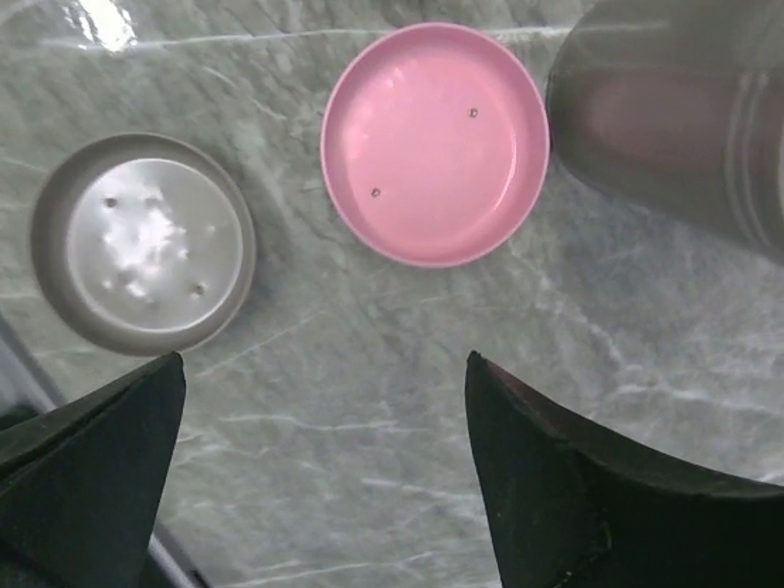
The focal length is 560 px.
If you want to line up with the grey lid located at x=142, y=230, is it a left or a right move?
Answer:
The answer is left.
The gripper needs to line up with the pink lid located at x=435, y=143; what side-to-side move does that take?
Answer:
From here, 5.2 cm to the right.
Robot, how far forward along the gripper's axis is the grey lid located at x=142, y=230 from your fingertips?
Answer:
I'd say 13.3 cm.
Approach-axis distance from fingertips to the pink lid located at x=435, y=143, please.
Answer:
About 16.2 cm.
